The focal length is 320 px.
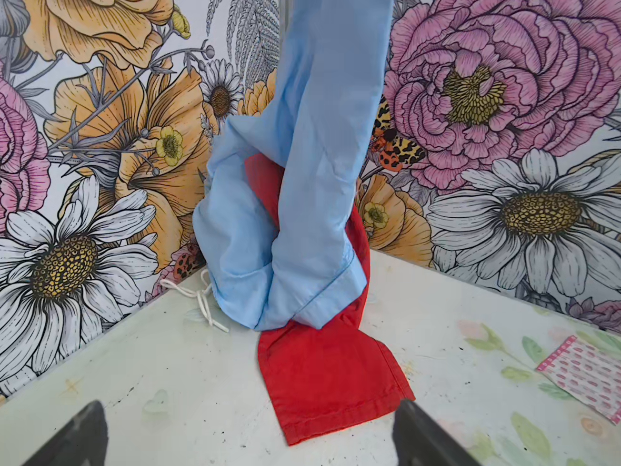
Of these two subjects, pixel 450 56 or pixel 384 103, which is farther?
pixel 384 103

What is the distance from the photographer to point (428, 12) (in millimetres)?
608

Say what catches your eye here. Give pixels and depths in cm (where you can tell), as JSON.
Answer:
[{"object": "cloth", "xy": [325, 161]}, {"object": "pink-and-white patterned packet", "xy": [592, 376], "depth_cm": 52.0}]

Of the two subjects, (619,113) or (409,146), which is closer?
(619,113)

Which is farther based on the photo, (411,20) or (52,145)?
(411,20)

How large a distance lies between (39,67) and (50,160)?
10.8cm

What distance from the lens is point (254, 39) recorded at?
657 millimetres

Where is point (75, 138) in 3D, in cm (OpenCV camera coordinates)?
(-33.4, -12.6, 40.4)

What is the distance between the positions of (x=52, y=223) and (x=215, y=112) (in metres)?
0.35

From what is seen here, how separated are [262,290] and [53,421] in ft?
1.09

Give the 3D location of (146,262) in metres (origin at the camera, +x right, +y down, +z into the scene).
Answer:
(-0.311, 0.051, 0.560)

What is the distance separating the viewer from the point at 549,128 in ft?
1.95

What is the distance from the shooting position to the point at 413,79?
660 millimetres

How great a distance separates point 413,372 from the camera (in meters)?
0.49

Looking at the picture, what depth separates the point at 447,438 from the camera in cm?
8.3

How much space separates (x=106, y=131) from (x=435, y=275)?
644 mm

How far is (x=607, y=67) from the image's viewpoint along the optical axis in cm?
53.7

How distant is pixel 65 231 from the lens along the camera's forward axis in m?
0.42
